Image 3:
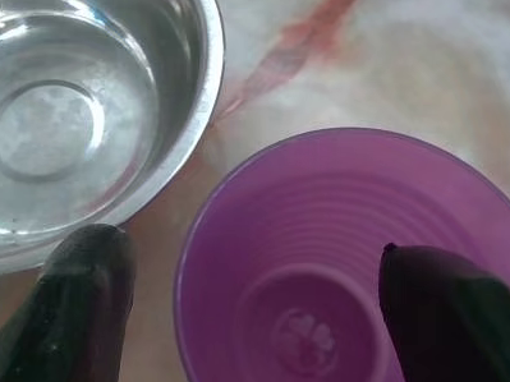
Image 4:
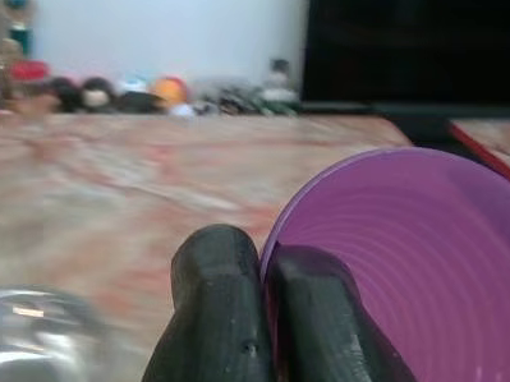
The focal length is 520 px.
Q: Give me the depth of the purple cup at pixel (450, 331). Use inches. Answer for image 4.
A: 5.5
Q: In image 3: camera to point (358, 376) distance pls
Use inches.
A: 7.2
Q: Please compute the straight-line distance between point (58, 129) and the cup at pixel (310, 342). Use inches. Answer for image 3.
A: 5.2
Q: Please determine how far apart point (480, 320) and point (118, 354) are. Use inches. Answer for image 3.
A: 2.2
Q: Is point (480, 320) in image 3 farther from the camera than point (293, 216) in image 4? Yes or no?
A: no
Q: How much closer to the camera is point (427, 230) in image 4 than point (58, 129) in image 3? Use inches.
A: 2.9
